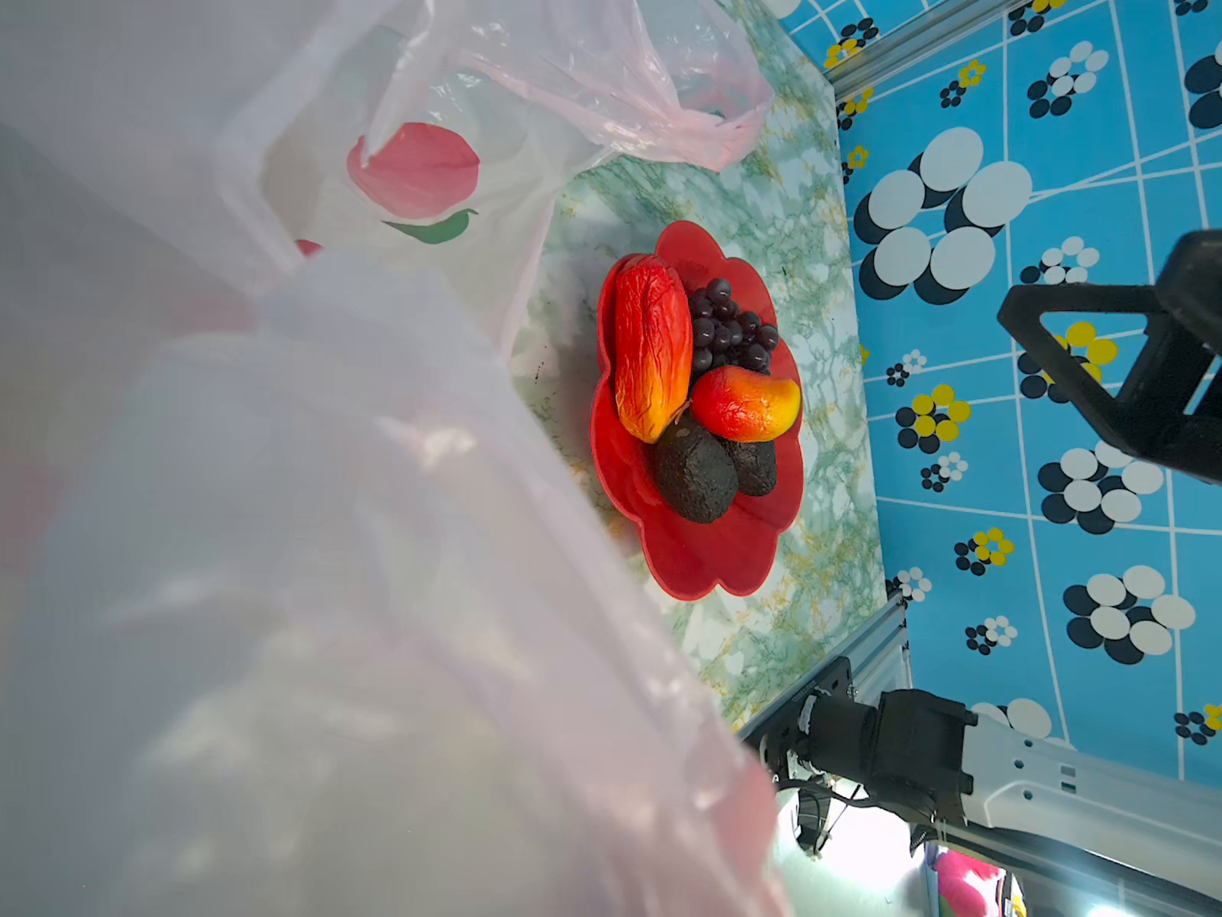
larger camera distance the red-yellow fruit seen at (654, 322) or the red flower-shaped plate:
The red flower-shaped plate.
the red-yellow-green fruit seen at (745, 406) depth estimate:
355 mm.
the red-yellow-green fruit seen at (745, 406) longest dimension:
79 mm.
